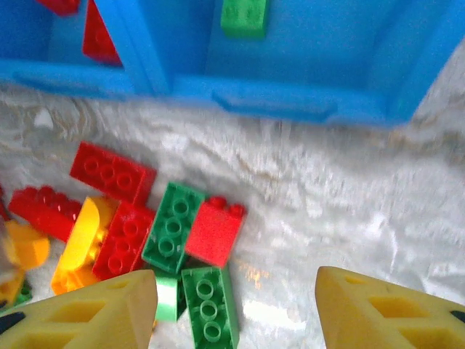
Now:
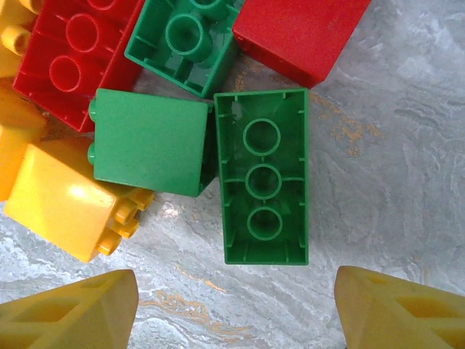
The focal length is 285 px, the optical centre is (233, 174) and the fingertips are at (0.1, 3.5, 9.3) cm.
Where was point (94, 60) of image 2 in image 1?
[128, 256]
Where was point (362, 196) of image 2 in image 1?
[267, 306]
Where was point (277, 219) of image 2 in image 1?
[217, 330]
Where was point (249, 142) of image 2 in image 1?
[200, 291]
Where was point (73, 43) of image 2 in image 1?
[118, 250]
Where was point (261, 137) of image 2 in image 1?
[205, 288]
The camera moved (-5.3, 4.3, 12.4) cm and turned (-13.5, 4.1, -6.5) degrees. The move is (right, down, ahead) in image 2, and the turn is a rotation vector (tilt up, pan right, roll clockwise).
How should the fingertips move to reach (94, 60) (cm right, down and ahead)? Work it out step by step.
Match in image 1: (128, 256)
Lens distortion: small
Corrected for the turn = (128, 256) rotated by (13.5, -4.1, 6.5) degrees = (103, 175)
Shift in y = 175 - 60 = 115 px
Pixels from centre = 175 - 174 = 1 px
Depth = (focal length · move down - pixels from centre · move ahead) / shift = (285 · 4.3 - 1 · 12.4) / 115 = (1225.5 - 12.4) / 115 = 1213.1 / 115 = 10.5 cm
Right of the camera = (x - centre x) · depth / focal length = (94 - 233) · 10.5 / 285 = -5.1 cm
Down from the camera = (y - centre y) · depth / focal length = (60 - 174) · 10.5 / 285 = -4.2 cm
Offset = (right, down, depth) - fingertips = (-5.1, -4.2, 10.5) - (0.1, 3.5, 9.3) = (-5.2, -7.7, 1.2) cm
Between the fingers? no
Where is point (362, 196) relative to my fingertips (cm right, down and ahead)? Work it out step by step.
Match in image 1: (267, 306)
Lens distortion: small
Corrected for the turn = (267, 306) rotated by (13.5, -4.1, 6.5) degrees = (234, 233)
Shift in x = 234 - 362 = -128 px
Pixels from centre = 234 - 233 = 1 px
Depth = (focal length · move right - pixels from centre · move ahead) / shift = (285 · (-5.3) - 1 · 12.4) / (-128) = (-1510.5 - 12.4) / (-128) = -1522.9 / (-128) = 11.9 cm
Right of the camera = (x - centre x) · depth / focal length = (362 - 233) · 11.9 / 285 = 5.4 cm
Down from the camera = (y - centre y) · depth / focal length = (196 - 174) · 11.9 / 285 = 0.9 cm
Offset = (right, down, depth) - fingertips = (5.4, 0.9, 11.9) - (0.1, 3.5, 9.3) = (5.3, -2.6, 2.6) cm
Between the fingers? no
